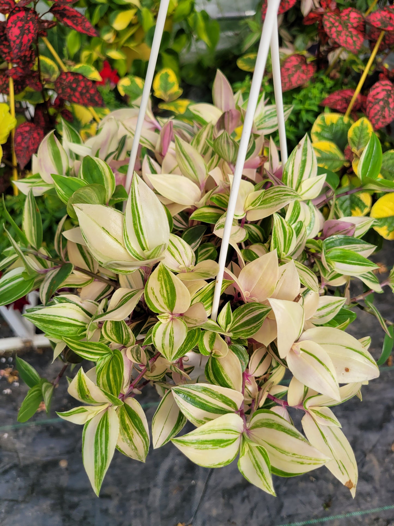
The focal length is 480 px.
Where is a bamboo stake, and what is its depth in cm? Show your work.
Location: (12, 132)
Edge pixels: (9, 64), (15, 195)
Span in pixels = √((15 - 9)² + (195 - 64)²) = 131 px
Actual span ≈ 15.1 cm
Depth = focal length × actual span / span in pixels = 480 × 15.1 / 131 = 55.3 cm
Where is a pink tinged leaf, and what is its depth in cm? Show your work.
Location: (27, 142)
Edge pixels: (20, 167), (32, 122)
Span in pixels = √((32 - 20)² + (167 - 122)²) = 47 px
Actual span ≈ 5.2 cm
Depth = focal length × actual span / span in pixels = 480 × 5.2 / 47 = 53.1 cm
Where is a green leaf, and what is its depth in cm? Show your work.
Location: (206, 402)
Edge pixels: (175, 400), (241, 402)
Span in pixels = √((241 - 175)² + (402 - 400)²) = 66 px
Actual span ≈ 4.7 cm
Depth = focal length × actual span / span in pixels = 480 × 4.7 / 66 = 34.2 cm
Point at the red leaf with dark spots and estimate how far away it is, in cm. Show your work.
Location: (21, 32)
Edge pixels: (19, 63), (24, 9)
Span in pixels = √((24 - 19)² + (63 - 9)²) = 54 px
Actual span ≈ 5.3 cm
Depth = focal length × actual span / span in pixels = 480 × 5.3 / 54 = 47.1 cm
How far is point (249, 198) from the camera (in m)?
0.381
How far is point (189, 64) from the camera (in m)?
0.808
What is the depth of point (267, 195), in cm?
37.3
